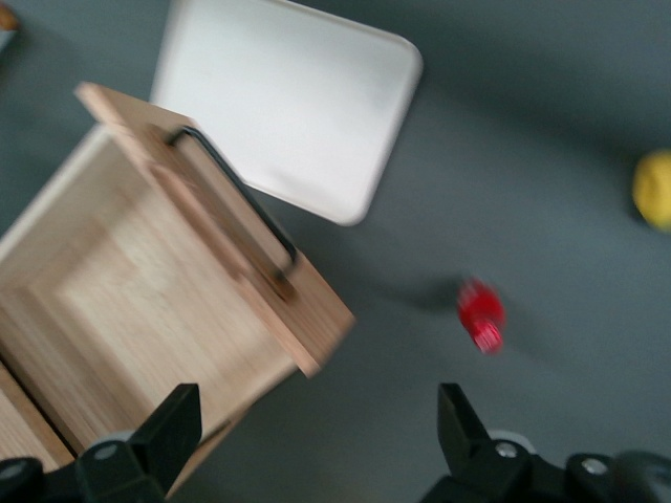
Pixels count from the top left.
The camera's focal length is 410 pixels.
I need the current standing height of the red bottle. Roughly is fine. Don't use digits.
seventeen centimetres
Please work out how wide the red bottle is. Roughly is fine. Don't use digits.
five centimetres
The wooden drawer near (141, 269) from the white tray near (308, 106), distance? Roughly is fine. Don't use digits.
thirty-four centimetres
